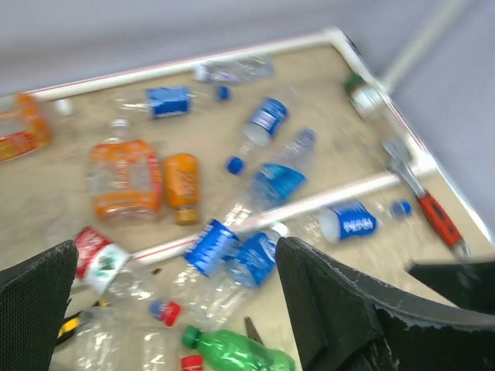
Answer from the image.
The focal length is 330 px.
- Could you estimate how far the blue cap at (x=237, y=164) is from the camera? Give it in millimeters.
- About 602 millimeters
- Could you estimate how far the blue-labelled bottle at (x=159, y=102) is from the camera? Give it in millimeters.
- About 631 millimeters
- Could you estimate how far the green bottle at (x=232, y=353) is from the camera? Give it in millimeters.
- About 459 millimeters
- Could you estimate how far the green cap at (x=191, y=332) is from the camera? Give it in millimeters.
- About 487 millimeters
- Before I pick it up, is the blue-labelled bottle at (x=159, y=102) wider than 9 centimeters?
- No
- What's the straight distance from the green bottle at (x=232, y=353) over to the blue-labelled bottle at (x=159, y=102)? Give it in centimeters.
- About 44.3 centimeters
